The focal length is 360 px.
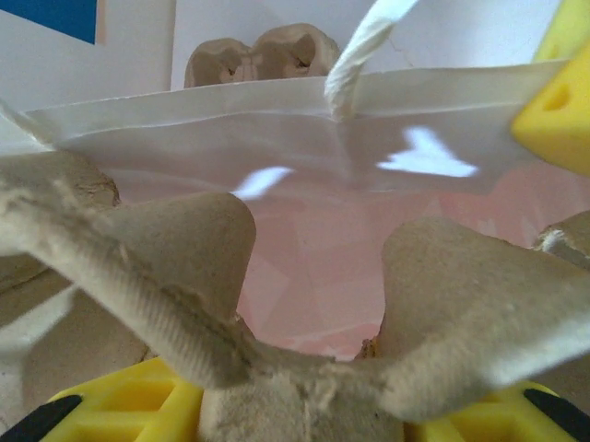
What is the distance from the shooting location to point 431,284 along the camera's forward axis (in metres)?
0.07

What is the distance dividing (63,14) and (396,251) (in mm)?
626

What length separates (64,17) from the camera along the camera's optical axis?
1.665 ft

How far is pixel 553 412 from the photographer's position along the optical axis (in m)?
0.06

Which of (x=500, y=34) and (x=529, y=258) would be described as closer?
(x=529, y=258)

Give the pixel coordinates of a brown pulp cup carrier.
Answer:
(183, 268)

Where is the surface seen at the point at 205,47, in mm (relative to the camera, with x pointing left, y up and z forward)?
(115, 220, 457)

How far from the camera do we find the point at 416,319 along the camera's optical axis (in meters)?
0.06

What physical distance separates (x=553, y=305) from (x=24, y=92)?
0.61 meters

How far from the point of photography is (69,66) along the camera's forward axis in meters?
0.52

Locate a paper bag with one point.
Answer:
(323, 157)

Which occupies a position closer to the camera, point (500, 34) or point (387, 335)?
point (387, 335)

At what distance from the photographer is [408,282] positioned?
72 mm

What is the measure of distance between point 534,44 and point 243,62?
29.6 centimetres

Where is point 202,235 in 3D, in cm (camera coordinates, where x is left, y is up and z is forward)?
(1.9, -0.3, 7.4)

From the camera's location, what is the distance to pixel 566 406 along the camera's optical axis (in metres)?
0.06

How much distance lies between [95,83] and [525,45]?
562 millimetres

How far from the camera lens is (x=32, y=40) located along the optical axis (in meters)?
0.48

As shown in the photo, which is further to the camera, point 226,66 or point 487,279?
point 226,66
